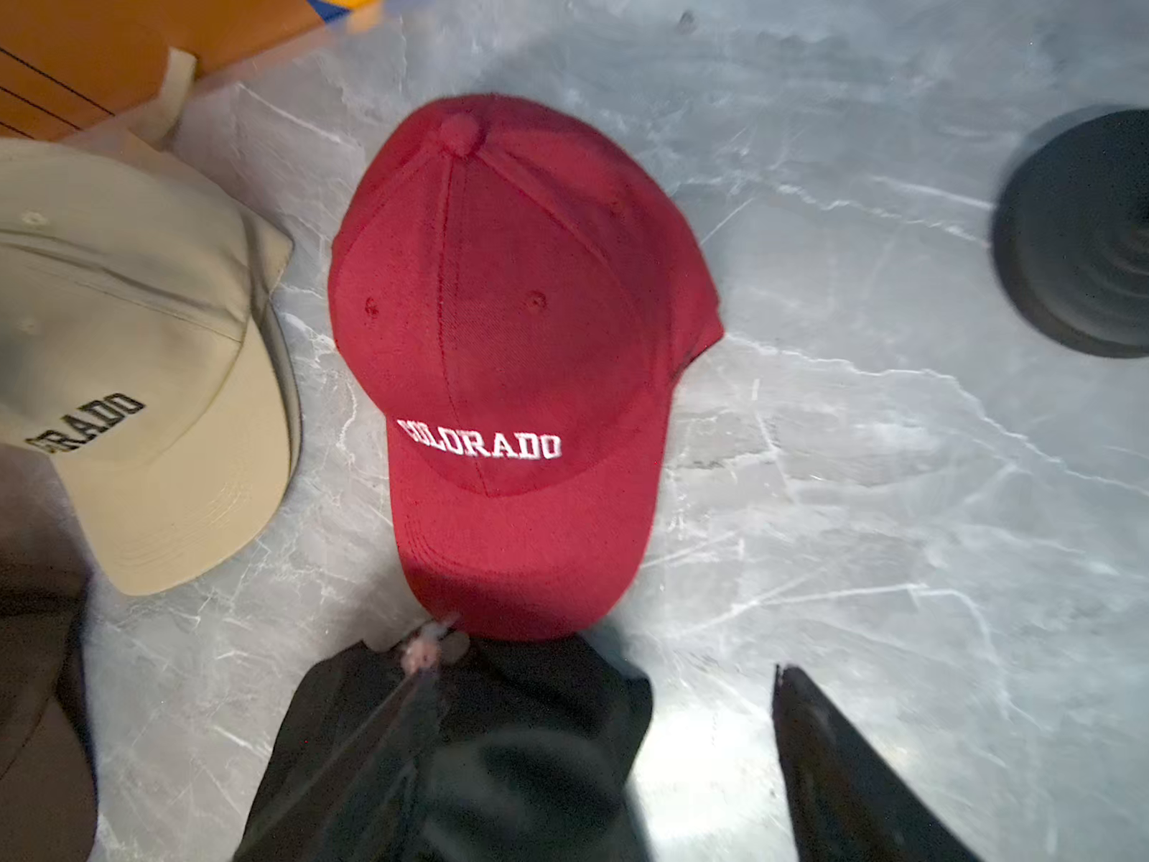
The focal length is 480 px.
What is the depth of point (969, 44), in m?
0.27
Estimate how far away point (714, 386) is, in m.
0.28
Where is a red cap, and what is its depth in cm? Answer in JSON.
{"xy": [521, 292], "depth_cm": 19.1}
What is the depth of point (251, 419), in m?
0.31
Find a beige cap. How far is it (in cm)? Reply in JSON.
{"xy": [105, 274], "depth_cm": 26.2}
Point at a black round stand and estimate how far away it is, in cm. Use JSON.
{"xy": [1139, 213], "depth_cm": 22.8}
